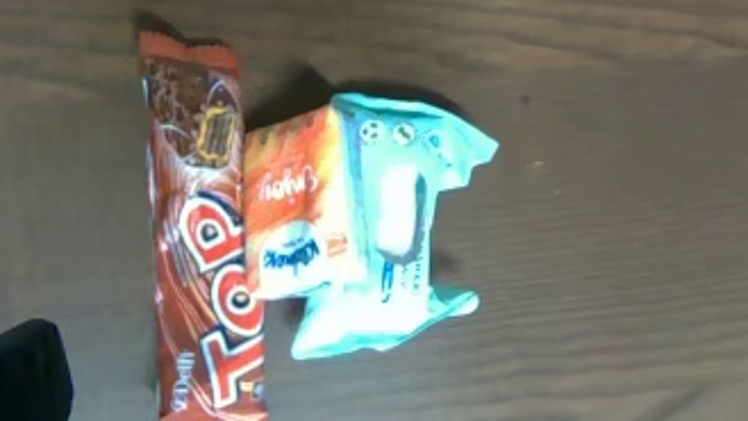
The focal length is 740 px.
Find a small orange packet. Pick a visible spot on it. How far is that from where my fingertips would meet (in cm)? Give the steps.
Where the fingertips would meet: pixel (415, 365), depth ≈ 9.5 cm
Small orange packet: pixel (303, 253), depth ≈ 30.4 cm
Forward = object depth - fingertip depth = 30.4 - 9.5 = 20.9 cm
Right of the fingertips ≈ -4.8 cm
Down from the fingertips ≈ 2.8 cm
Distance = √(forward² + right² + down²) = √(20.9² + (-4.8)² + 2.8²) = 21.6 cm
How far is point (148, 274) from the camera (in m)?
0.333
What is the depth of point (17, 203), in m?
0.326
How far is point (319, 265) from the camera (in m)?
0.302
